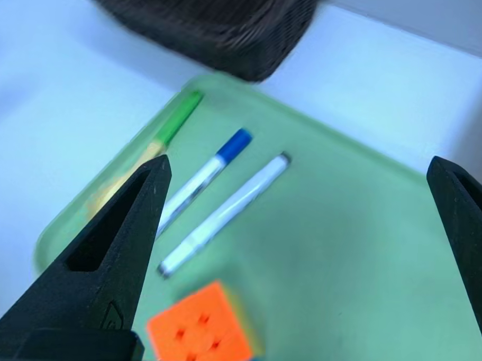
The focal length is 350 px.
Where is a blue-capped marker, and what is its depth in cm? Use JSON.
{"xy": [234, 147], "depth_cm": 33.0}
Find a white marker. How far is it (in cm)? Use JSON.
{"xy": [269, 173], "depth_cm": 31.2}
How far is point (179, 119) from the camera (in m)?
0.358
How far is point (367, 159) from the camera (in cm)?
32.2
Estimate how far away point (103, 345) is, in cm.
6.1
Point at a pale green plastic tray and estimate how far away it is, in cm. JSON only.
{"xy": [332, 258], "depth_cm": 28.9}
